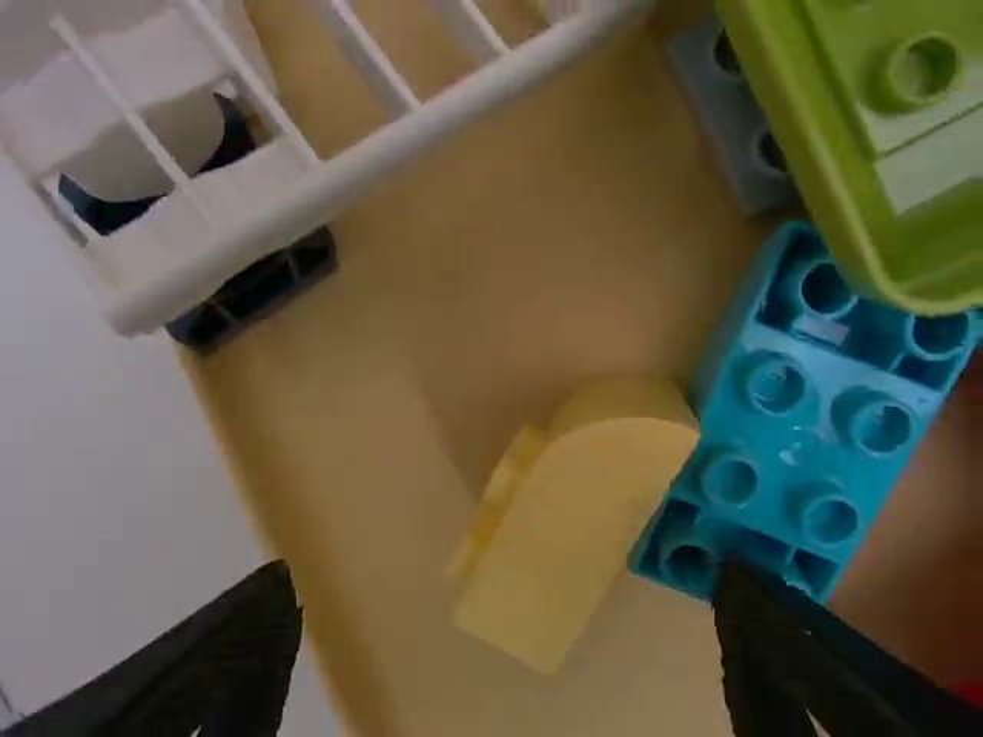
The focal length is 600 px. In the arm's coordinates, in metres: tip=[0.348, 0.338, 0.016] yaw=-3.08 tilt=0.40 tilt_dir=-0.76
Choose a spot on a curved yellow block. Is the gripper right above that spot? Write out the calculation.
Curved yellow block: at (572, 530)
Spot straight below the gripper: (517, 574)
Offset right in the picture ≈ 0.010 m
Offset up in the picture ≈ 0.008 m
Picture right, in the arm's axes = (cos(yaw), sin(yaw)) = (cos(-3.08), sin(-3.08)) = (-0.998, -0.062)
Picture up, in the arm's axes = (-sin(yaw), cos(yaw)) = (0.062, -0.998)
Move = offset right × picture right + offset up × picture up = 0.010 × (-0.998, -0.062) + 0.008 × (0.062, -0.998) = (-0.009, -0.009) m
Target = tip + move = (0.348, 0.338) + (-0.009, -0.009) = (0.339, 0.329) m
Length of the move = √((-0.009)² + (-0.009)²) = 0.013 m
Lined up (within 0.02 m)? 0.013 < 0.02, so yes
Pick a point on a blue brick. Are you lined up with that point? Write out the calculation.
Blue brick: at (813, 416)
Spot straight below the gripper: (517, 574)
Offset right in the picture ≈ 0.047 m
Offset up in the picture ≈ 0.026 m
Picture right, in the arm's axes = (cos(yaw), sin(yaw)) = (cos(-3.08), sin(-3.08)) = (-0.998, -0.062)
Picture up, in the arm's axes = (-sin(yaw), cos(yaw)) = (0.062, -0.998)
Move = offset right × picture right + offset up × picture up = 0.047 × (-0.998, -0.062) + 0.026 × (0.062, -0.998) = (-0.045, -0.029) m
Target = tip + move = (0.348, 0.338) + (-0.045, -0.029) = (0.303, 0.309) m
Length of the move = √((-0.045)² + (-0.029)²) = 0.054 m
Lined up (within 0.02 m)? 0.054 ≥ 0.02, so no
